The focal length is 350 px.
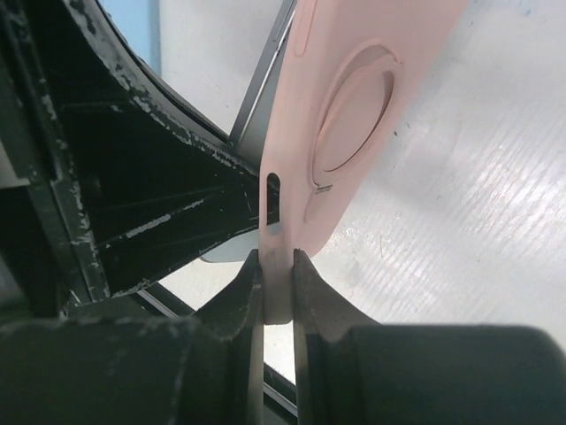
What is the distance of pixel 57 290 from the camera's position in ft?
0.301

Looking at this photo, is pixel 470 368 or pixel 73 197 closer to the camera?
pixel 470 368

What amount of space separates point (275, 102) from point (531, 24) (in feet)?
0.528

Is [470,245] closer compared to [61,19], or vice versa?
[61,19]

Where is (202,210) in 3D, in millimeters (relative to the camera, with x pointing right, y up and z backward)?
(-29, 2, -123)

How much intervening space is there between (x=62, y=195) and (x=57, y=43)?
0.106 feet

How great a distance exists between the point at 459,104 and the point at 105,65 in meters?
0.191

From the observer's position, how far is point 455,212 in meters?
0.211

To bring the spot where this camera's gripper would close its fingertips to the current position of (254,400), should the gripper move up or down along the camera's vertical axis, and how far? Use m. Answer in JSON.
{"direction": "down", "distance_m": 0.023}

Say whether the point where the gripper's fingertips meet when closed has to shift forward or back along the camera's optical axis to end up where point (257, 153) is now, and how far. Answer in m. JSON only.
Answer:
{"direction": "back", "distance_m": 0.020}

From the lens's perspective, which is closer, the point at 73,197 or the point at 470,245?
the point at 73,197

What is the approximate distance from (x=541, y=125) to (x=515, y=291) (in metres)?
0.097

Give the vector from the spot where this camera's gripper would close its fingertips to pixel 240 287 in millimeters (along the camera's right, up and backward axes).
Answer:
(-11, -3, 49)

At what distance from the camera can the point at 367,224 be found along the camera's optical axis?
235 millimetres

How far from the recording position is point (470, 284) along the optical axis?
21.5cm

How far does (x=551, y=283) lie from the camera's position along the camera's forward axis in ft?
0.646

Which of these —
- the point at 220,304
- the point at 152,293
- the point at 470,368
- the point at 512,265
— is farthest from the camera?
the point at 152,293

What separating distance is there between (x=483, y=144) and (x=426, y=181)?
0.036 metres

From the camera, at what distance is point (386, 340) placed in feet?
0.108

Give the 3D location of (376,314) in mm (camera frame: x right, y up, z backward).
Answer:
(66, -70, -246)

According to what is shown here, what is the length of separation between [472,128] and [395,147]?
4.4cm

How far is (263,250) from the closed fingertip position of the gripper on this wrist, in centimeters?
2.5

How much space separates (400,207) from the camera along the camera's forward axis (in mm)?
224

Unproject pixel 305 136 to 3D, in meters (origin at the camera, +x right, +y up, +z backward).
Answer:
(0.007, 0.027, -0.114)

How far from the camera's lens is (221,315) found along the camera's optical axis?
0.264 feet

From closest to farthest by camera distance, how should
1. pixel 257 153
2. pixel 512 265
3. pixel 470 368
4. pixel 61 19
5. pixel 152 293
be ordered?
1. pixel 470 368
2. pixel 61 19
3. pixel 257 153
4. pixel 512 265
5. pixel 152 293

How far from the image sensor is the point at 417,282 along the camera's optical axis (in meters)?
0.229
